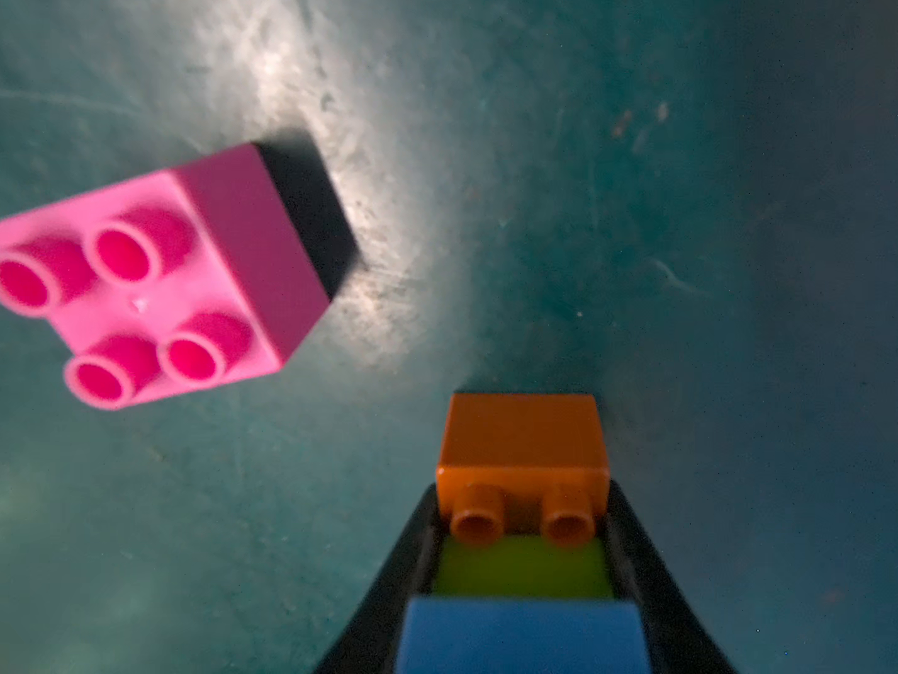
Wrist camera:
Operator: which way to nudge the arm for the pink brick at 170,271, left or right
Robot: To center on the pink brick at 170,271, the arm must translate left.
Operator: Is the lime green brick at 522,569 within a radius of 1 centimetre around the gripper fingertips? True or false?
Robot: False.
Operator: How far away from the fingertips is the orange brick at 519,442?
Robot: The orange brick at 519,442 lies roughly 2.8 centimetres from the fingertips.
